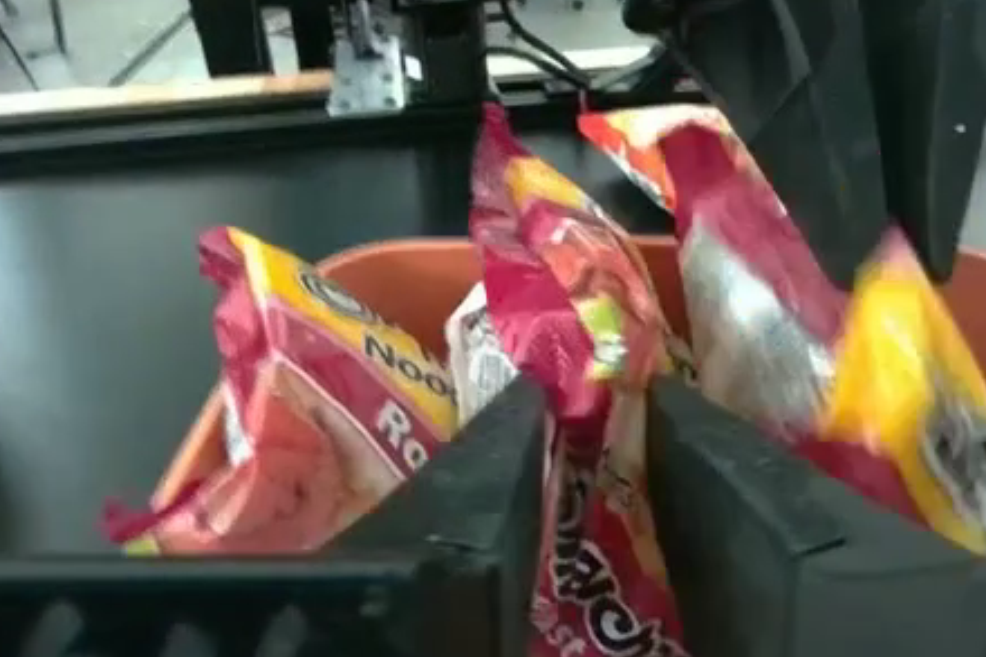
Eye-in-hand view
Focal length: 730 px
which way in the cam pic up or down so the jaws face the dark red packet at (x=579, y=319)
Up.
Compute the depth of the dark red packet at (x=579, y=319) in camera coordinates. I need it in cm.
10.9 cm.
